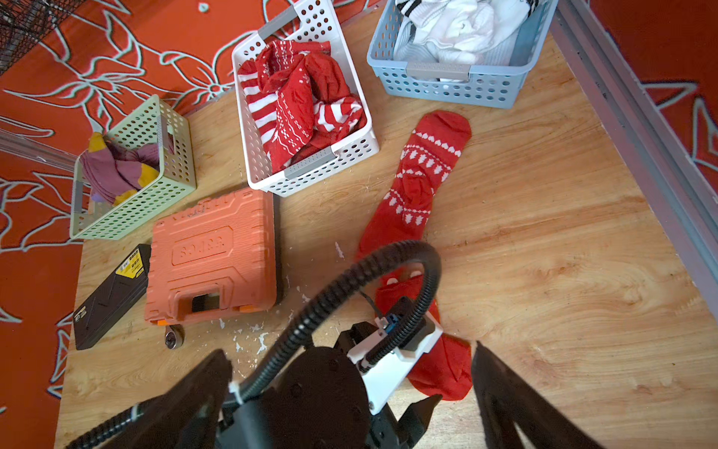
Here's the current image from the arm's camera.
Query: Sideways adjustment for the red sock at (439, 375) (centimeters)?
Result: Measured sideways from the fingers, the position of the red sock at (439, 375) is 10.7 cm right.
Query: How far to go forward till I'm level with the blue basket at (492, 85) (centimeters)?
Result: Moving straight along its axis, the tool tip reaches the level of the blue basket after 29.8 cm.
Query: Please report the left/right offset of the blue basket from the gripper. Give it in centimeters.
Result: The horizontal offset in the image from the tool tip to the blue basket is 17.8 cm right.
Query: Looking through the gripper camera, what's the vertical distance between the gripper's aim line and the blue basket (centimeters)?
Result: Viewed through the wrist-mounted camera, the blue basket is displaced vertically from the gripper's boresight by 8.7 cm up.
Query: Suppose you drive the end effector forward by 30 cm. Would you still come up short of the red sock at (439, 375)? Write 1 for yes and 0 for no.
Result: 0
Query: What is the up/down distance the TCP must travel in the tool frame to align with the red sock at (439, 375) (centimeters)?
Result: In the end effector frame, the vertical misalignment between the approach axis and the red sock at (439, 375) is 20.9 cm down.
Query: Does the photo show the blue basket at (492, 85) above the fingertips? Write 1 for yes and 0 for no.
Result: 1.
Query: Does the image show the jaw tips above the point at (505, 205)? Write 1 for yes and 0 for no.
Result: 0.
